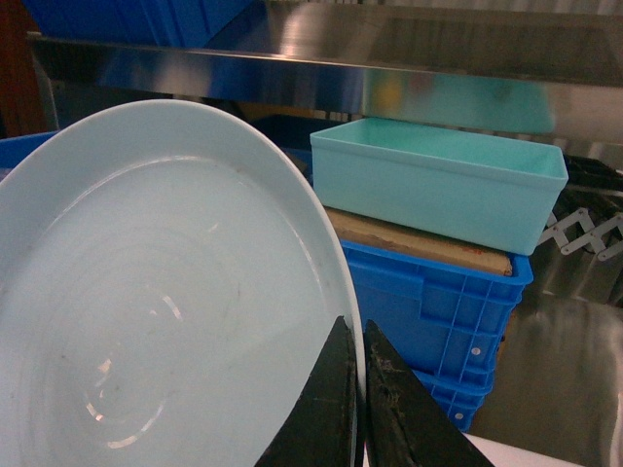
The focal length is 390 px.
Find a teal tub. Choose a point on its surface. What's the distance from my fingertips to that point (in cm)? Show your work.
Where the fingertips would meet: at (351, 329), depth ~ 10.1 cm
Teal tub: at (485, 190), depth ~ 45.8 cm
Forward = object depth - fingertip depth = 45.8 - 10.1 = 35.7 cm
Right of the fingertips ~ 18.9 cm
Down from the fingertips ~ -8.4 cm
Straight-line distance = sqrt(forward**2 + right**2 + down**2) = sqrt(35.7**2 + 18.9**2 + (-8.4)**2) = 41.3 cm
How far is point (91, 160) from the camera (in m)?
0.145
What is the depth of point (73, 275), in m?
0.148
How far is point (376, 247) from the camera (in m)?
0.493
